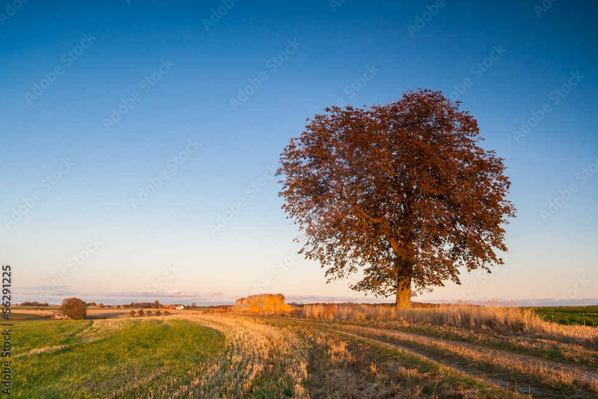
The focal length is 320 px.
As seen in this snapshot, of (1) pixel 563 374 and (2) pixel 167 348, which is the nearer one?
(1) pixel 563 374

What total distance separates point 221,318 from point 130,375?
20.7 meters

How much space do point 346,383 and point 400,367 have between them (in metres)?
1.34

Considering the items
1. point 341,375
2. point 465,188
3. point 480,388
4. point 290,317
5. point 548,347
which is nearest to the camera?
point 480,388

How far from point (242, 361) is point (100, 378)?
10.5 feet

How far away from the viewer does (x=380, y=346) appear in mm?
9940

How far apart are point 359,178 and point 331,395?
18681mm

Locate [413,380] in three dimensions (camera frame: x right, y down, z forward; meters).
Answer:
(2.20, 3.44, 6.17)

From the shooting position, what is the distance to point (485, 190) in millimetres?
22491

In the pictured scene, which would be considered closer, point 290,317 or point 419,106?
point 419,106

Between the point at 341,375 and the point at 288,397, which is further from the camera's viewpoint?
the point at 341,375

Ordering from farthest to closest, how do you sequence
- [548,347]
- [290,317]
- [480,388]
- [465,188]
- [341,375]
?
[290,317]
[465,188]
[548,347]
[341,375]
[480,388]

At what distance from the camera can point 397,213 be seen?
23.8 meters

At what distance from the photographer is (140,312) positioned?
144 ft

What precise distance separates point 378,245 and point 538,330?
39.0ft

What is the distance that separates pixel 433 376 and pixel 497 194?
20.2 meters

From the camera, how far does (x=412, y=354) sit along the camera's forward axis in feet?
27.7

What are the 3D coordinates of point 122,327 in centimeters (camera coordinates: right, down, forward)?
(-915, 667, 1695)

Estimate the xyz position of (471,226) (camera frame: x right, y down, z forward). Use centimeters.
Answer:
(1204, 188, 2251)

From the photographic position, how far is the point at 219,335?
13938mm

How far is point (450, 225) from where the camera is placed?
22.6m

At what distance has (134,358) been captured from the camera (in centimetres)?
872

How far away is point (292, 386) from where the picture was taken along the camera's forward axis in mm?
6297
